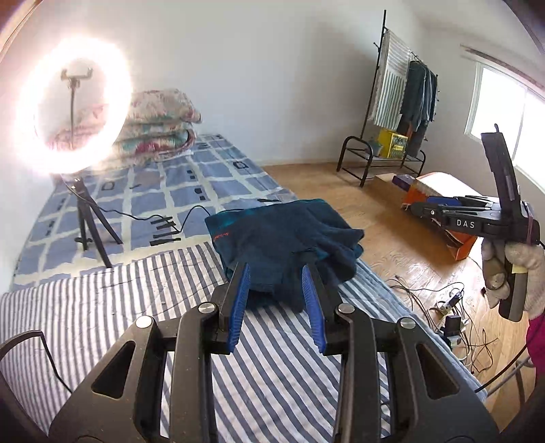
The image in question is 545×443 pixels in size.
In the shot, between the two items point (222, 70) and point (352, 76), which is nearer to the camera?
point (222, 70)

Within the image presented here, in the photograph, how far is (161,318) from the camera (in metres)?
0.31

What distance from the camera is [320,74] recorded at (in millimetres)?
1425

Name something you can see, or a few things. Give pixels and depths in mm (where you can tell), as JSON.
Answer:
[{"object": "tripod", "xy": [85, 211]}, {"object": "striped bed cover", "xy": [102, 307], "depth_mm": 281}, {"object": "blue checked sheet", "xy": [211, 177], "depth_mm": 799}, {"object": "folded floral quilt", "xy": [157, 130], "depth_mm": 759}, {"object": "folded dark blue fleece jacket", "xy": [283, 239], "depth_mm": 415}]

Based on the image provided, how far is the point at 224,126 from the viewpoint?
133.4cm

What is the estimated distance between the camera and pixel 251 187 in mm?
766

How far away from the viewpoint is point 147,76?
0.86 meters

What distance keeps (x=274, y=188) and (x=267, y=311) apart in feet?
1.63

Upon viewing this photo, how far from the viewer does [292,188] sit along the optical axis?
5.121ft

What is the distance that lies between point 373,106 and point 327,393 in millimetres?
2011

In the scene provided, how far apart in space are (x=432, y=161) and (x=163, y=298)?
3384mm

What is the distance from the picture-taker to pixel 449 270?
3.125 ft

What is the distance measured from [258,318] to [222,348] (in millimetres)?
314

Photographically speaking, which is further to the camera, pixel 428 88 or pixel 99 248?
pixel 428 88

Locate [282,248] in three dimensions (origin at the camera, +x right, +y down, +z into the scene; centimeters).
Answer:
(1.9, 6.2, 39.7)

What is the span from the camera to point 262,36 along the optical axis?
1.04 m

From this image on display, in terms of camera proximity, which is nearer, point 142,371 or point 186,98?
point 142,371

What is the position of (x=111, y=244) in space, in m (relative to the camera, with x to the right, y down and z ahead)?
(-0.413, 0.072, 0.424)
